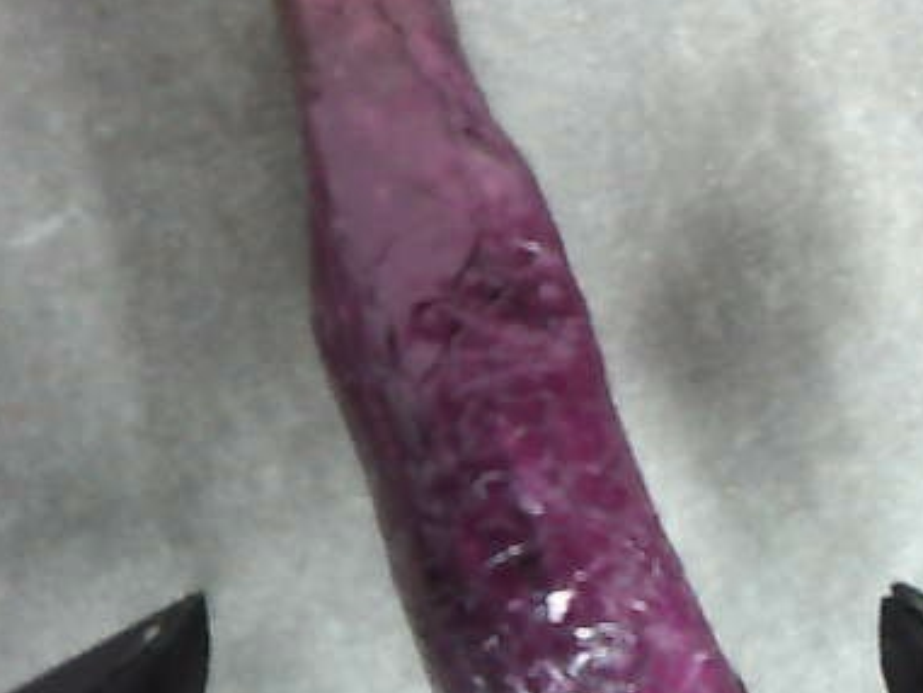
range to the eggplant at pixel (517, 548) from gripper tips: 0.014 m.
